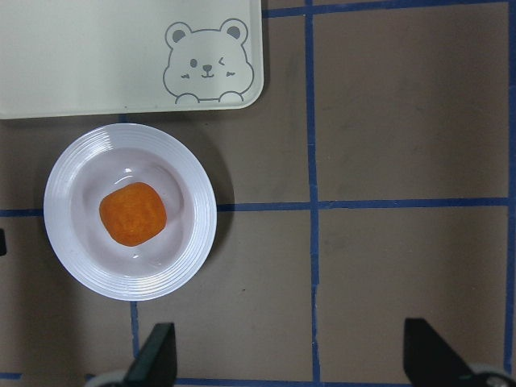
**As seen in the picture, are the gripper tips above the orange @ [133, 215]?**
No.

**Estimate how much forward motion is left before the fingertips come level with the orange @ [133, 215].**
26.5cm.

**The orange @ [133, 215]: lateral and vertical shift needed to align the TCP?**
Left by 15.6cm and up by 0.9cm.

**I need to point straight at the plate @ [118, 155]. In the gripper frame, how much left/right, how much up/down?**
Left by 19.0cm and up by 7.7cm.

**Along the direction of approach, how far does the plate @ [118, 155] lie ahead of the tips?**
31.6cm.

